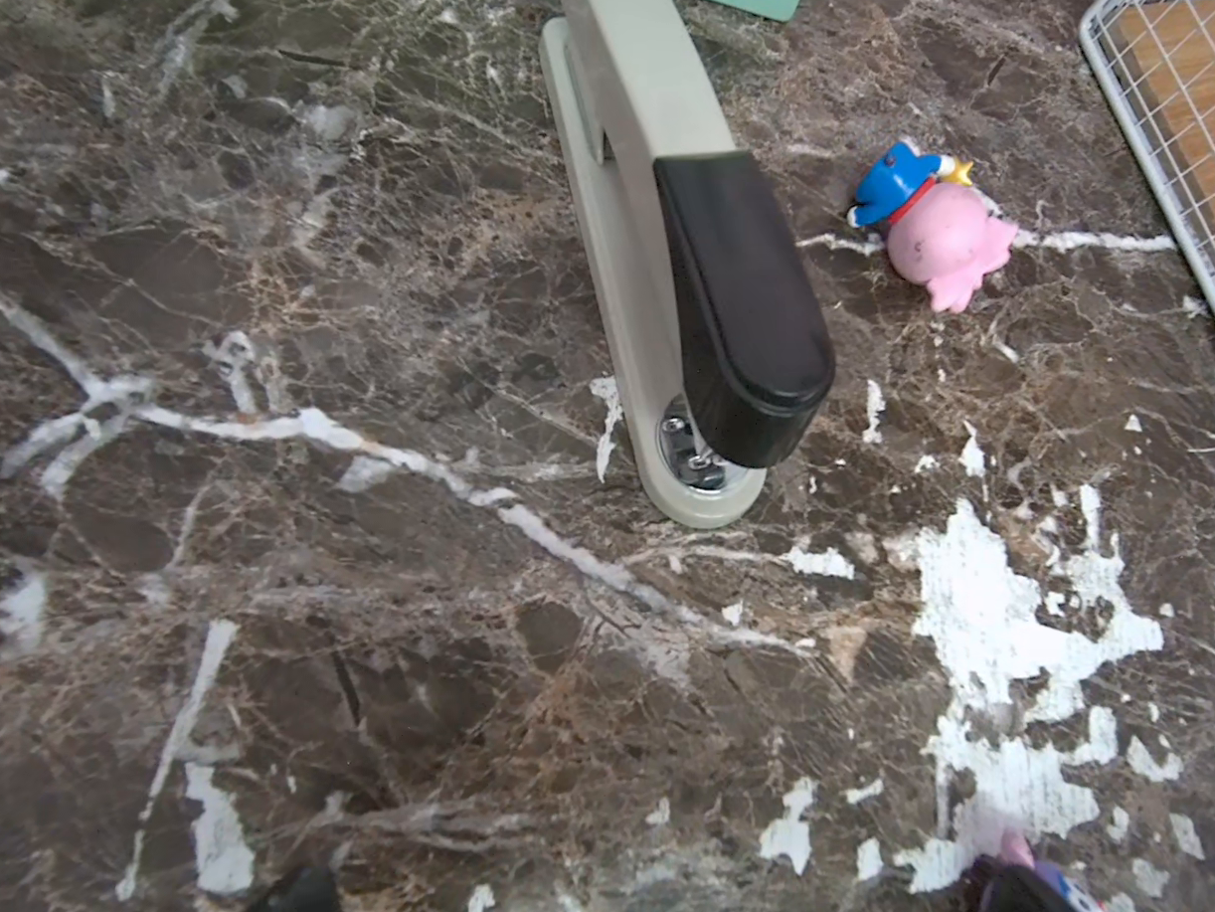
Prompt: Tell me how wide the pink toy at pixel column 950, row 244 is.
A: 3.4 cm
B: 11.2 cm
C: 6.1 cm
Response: A

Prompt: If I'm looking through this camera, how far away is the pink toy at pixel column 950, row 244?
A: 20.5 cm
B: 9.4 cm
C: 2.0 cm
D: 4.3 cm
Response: A

